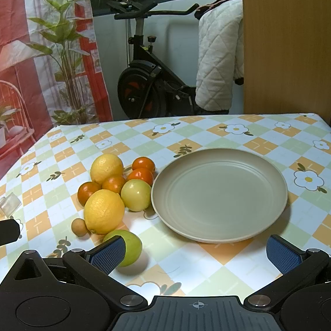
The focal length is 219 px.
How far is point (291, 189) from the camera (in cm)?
33.1
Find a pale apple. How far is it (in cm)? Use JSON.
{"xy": [135, 195], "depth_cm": 29.9}
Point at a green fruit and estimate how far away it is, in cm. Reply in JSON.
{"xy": [133, 246], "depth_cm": 23.9}
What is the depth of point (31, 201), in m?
0.356
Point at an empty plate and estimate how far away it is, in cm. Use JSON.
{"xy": [221, 157], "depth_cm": 38.5}
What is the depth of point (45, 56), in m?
0.732
